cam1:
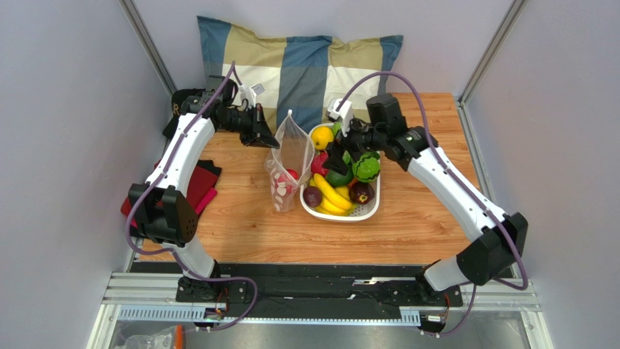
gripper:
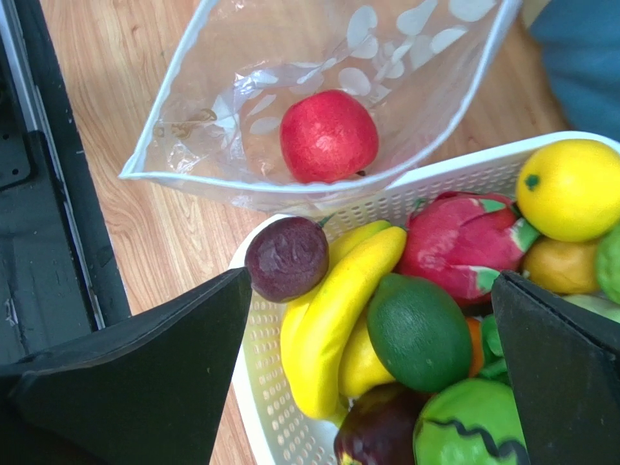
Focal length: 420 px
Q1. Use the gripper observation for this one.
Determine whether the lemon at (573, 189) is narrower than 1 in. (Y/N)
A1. N

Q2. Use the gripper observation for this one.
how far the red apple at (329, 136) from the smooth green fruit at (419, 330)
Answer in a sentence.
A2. The smooth green fruit at (419, 330) lies at a distance from the red apple at (329, 136) of about 6.0 in.

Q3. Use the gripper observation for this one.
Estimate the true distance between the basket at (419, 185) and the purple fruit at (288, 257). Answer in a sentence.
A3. The basket at (419, 185) and the purple fruit at (288, 257) are 4.7 in apart.

